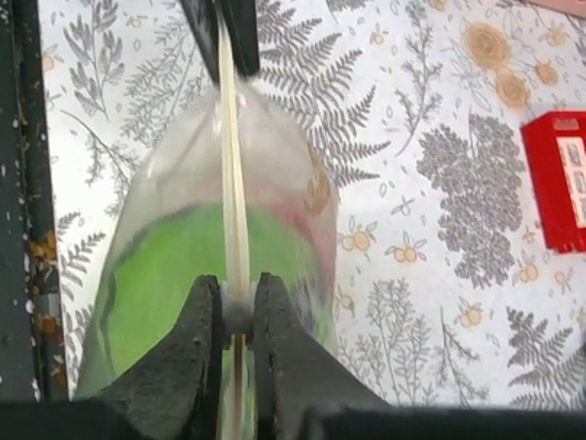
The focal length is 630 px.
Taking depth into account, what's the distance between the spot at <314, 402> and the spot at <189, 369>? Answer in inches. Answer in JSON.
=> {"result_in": 0.8}
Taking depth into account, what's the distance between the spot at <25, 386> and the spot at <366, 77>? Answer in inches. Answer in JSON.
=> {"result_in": 12.1}
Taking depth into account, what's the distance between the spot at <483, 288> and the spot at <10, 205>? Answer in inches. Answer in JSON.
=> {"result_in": 12.5}
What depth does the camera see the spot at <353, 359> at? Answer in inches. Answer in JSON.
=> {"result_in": 16.0}
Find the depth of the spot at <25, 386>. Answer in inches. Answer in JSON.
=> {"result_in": 13.4}
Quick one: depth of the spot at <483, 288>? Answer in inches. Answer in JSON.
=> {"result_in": 17.7}
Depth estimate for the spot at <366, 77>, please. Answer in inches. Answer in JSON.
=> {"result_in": 18.2}
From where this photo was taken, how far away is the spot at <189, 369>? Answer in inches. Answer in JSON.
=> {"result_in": 3.5}
